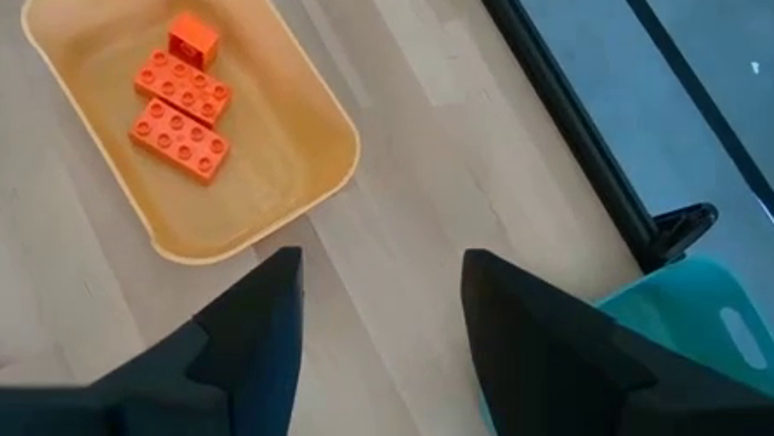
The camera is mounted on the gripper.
Input: Quick sanity check: is the orange block seen at column 184, row 143 closer than 10cm to the end effector tips?
Output: no
